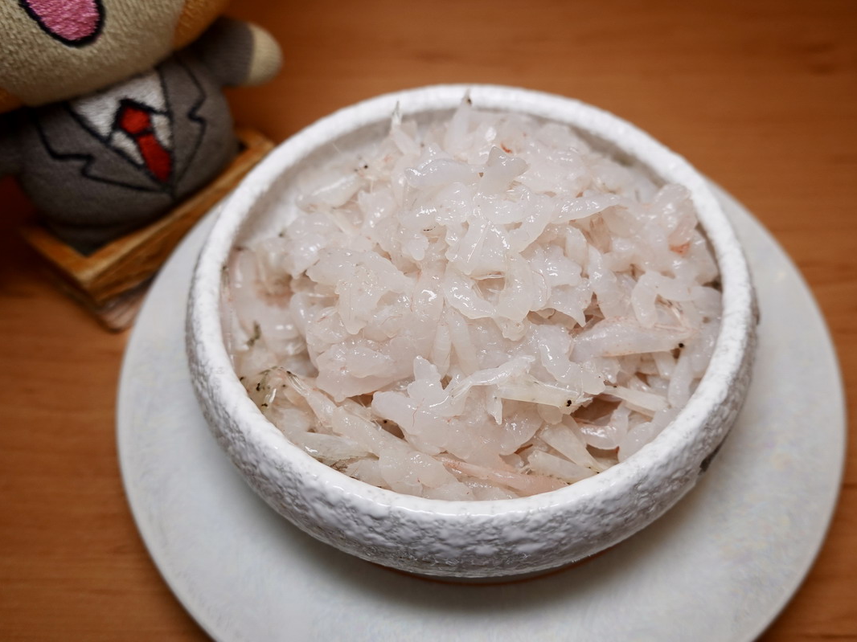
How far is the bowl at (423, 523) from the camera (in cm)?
17.9
